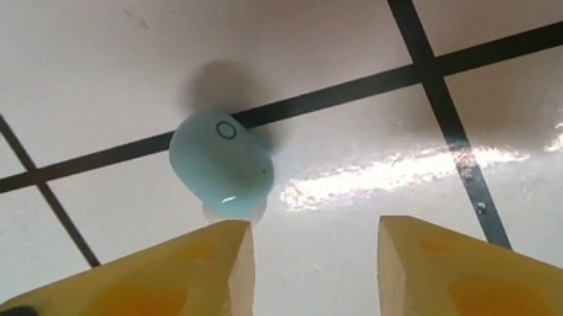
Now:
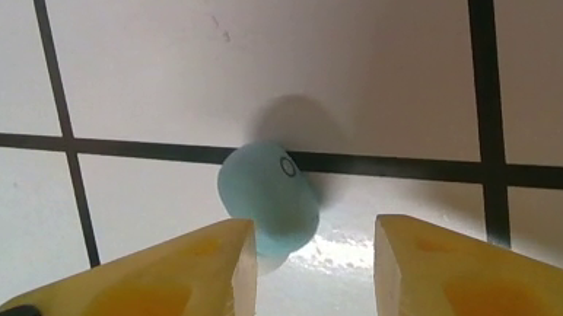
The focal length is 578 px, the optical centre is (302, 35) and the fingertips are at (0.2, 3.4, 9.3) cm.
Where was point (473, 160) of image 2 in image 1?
[405, 64]
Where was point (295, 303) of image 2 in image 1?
[295, 246]
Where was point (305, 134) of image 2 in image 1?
[238, 93]
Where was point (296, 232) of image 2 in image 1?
[258, 185]
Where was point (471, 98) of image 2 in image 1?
[385, 8]
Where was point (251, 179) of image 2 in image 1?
[199, 152]
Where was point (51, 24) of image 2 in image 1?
out of view
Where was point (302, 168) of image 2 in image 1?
[248, 125]
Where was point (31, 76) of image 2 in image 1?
out of view
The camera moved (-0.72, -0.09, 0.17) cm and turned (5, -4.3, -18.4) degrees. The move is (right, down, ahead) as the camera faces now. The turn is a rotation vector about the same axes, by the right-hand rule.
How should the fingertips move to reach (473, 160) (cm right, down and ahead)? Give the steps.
Match in image 1: (405, 64)
Lens distortion: small
With the camera's turn undone = (405, 64) rotated by (-5, 4.3, 18.4) degrees = (428, 154)
Parallax in x = 428 - 473 = -45 px
Pixels from centre = 428 - 302 = 126 px
Depth = (focal length * move right - pixels from centre * move ahead) / parallax = (578 * (-0.72) - 126 * 0.17) / (-45) = (-416.16 - 21.42) / (-45) = -437.58 / (-45) = 9.7 cm
Right of the camera = (x - centre x) * depth / focal length = (473 - 302) * 9.7 / 578 = 2.9 cm
Down from the camera = (y - centre y) * depth / focal length = (160 - 35) * 9.7 / 578 = 2.1 cm
From the fingertips = (right, down, depth) - fingertips = (2.9, 2.1, 9.7) - (0.2, 3.4, 9.3) = (2.7, -1.3, 0.4) cm
Would the fingertips close on that exact spot? maybe
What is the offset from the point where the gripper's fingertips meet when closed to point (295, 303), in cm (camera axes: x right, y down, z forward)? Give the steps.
Match in image 1: (295, 246)
Lens distortion: small
With the camera's turn undone = (295, 246) rotated by (-5, 4.3, 18.4) degrees = (261, 297)
Parallax in x = 261 - 295 = -34 px
Pixels from centre = 261 - 302 = -41 px
Depth = (focal length * move right - pixels from centre * move ahead) / parallax = (578 * (-0.72) - (-41) * 0.17) / (-34) = (-416.16 - (-6.97)) / (-34) = -409.19 / (-34) = 12.0 cm
Right of the camera = (x - centre x) * depth / focal length = (295 - 302) * 12.0 / 578 = -0.1 cm
Down from the camera = (y - centre y) * depth / focal length = (303 - 35) * 12.0 / 578 = 5.6 cm
From the fingertips = (right, down, depth) - fingertips = (-0.1, 5.6, 12.0) - (0.2, 3.4, 9.3) = (-0.3, 2.2, 2.7) cm
Would the fingertips close on that exact spot? no
